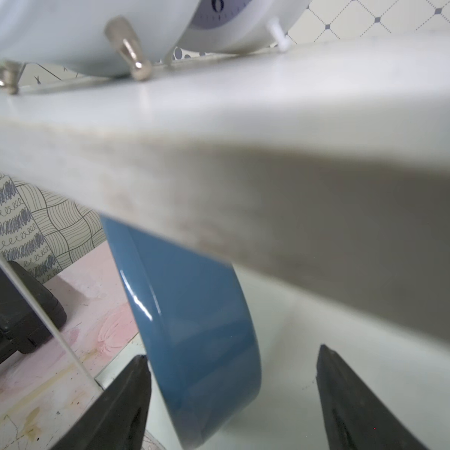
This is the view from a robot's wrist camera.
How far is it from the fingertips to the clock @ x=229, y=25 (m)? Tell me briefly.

The gap between the jaw tips and the clock @ x=229, y=25 is about 0.128 metres.

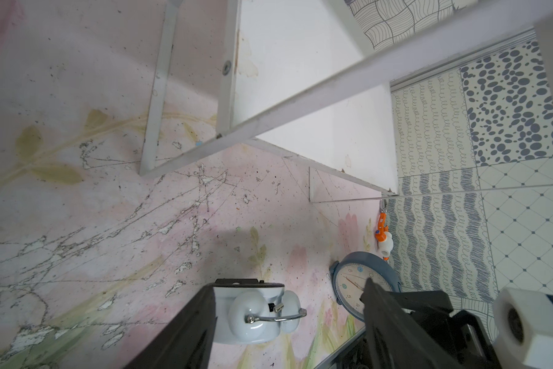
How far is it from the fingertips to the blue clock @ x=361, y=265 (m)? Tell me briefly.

The gap between the jaw tips and the blue clock @ x=361, y=265 is about 0.336 metres.

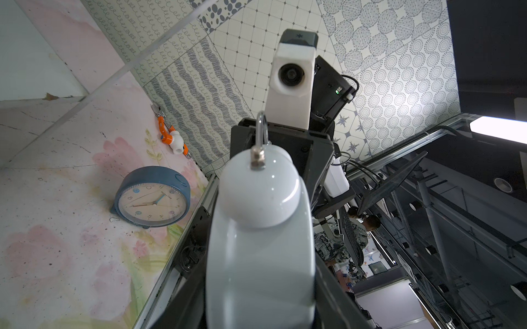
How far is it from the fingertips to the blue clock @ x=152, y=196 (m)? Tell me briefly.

The gap between the jaw tips and the blue clock @ x=152, y=196 is about 0.314 metres.

